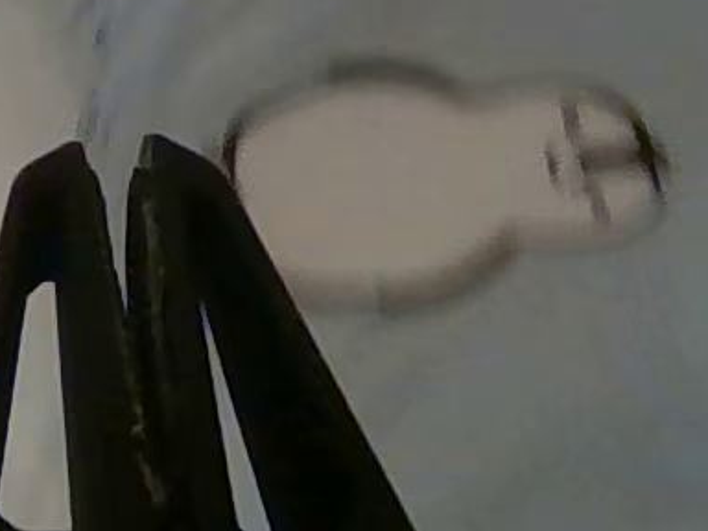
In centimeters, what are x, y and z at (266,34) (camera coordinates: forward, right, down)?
(35.7, -2.7, -6.9)

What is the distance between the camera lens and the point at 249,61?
0.356 meters

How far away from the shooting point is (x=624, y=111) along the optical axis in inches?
13.36

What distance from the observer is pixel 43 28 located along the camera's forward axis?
491mm

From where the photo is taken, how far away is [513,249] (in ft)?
1.096

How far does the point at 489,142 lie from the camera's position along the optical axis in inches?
13.28

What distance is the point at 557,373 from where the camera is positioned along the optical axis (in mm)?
338

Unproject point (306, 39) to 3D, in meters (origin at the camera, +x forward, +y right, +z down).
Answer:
(0.353, -0.015, -0.066)

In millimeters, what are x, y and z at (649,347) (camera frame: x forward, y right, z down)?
(340, 73, 21)

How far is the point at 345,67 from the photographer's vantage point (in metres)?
0.346

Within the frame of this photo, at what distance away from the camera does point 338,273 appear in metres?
0.335

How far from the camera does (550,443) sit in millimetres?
350

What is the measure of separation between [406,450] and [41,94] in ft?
0.757

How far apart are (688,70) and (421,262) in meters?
0.086
